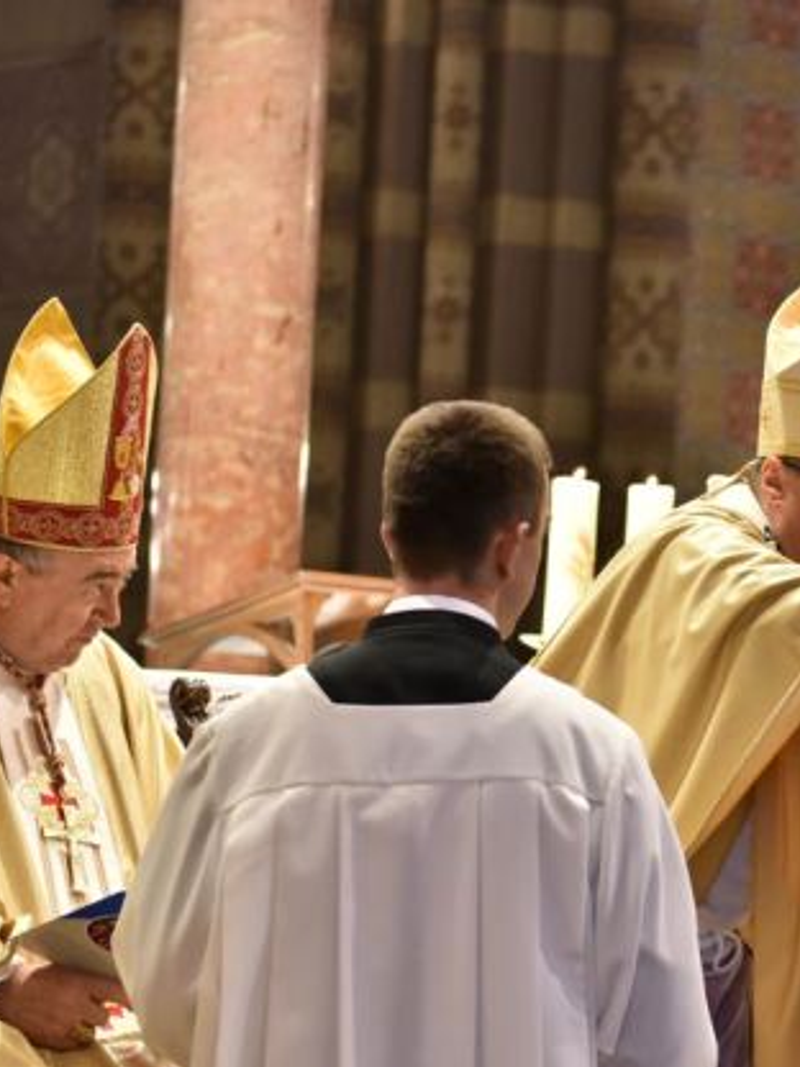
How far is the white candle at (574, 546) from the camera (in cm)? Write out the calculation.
Endpoints: (565, 475), (553, 637)
Physical size ≈ 34.5 cm
Size in pixels = √((565 - 553)² + (637 - 475)²) = 162 px
Focal length ≈ 2900 px
Depth = focal length · physical size / size in pixels = 2900 · 34.5 / 162 = 617.6 cm
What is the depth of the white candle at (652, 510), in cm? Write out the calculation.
Endpoints: (624, 527), (675, 489)
Physical size ≈ 13.5 cm
Size in pixels = √((675 - 624)² + (527 - 489)²) = 64 px
Depth = focal length · physical size / size in pixels = 2900 · 13.5 / 64 = 611.7 cm
